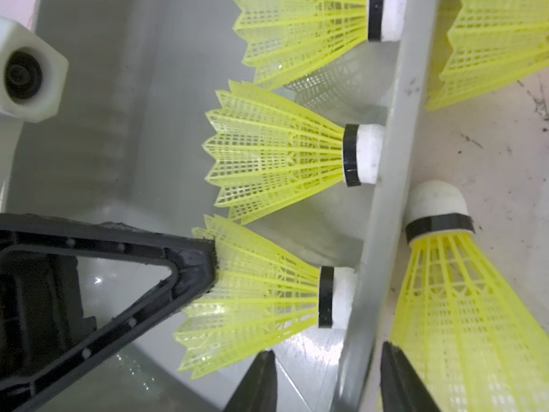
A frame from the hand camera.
what's the real distance the spot at pixel column 200, row 20 to the spot at pixel column 484, row 242
Write numbers in words.
twenty-two centimetres

Does the camera see the spot at pixel column 200, row 20 at a greater distance than the spot at pixel column 14, row 239? (yes/no)
yes

Report the point-to-point distance between the spot at pixel column 14, row 239 and the spot at pixel column 284, row 77. Write numbers in words.
twelve centimetres

Determine whether the spot at pixel column 213, row 294 is positioned at a distance of less than 20 centimetres from the camera. (yes/no)
yes

Compared with the spot at pixel column 284, row 77, is the spot at pixel column 484, row 242 closer to the camera? (yes/no)
yes

I want to know how far the spot at pixel column 272, row 247 is from the camera. Write numbers in words.
fourteen centimetres

The spot at pixel column 542, row 147 — depth? Write numbers in words.
eleven centimetres

